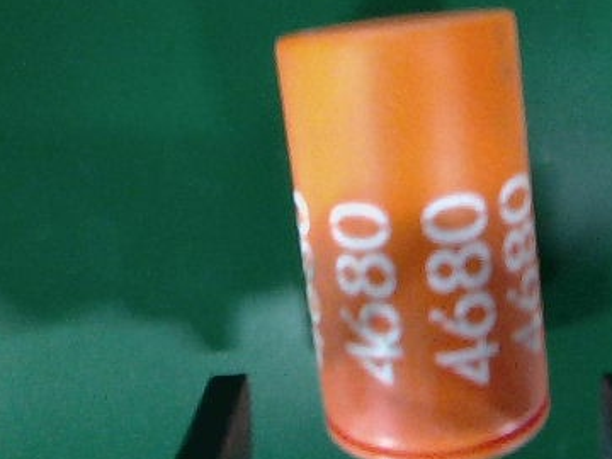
Give the two-axis move, ignoring depth, that centers the gripper on the cylinder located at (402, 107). Roughly is fine.
Answer: 1 cm left, 6 cm up.
